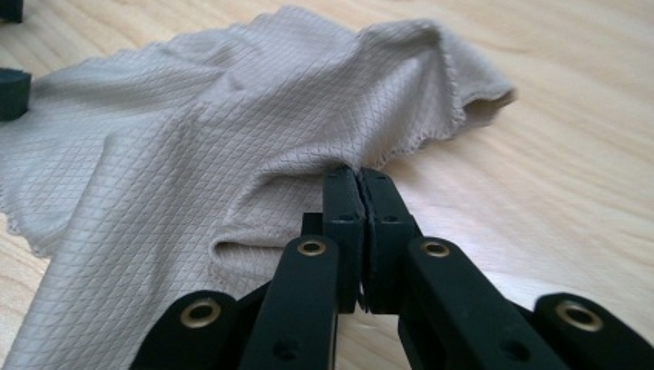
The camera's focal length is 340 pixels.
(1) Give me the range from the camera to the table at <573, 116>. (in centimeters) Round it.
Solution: 15
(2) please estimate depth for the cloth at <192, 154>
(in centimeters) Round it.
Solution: 10
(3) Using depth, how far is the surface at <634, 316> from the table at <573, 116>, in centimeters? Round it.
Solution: 8
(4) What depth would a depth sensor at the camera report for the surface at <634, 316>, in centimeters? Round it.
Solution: 12
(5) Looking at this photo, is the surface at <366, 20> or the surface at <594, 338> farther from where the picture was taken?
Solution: surface at <366, 20>
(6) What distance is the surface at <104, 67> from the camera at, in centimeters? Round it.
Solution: 15
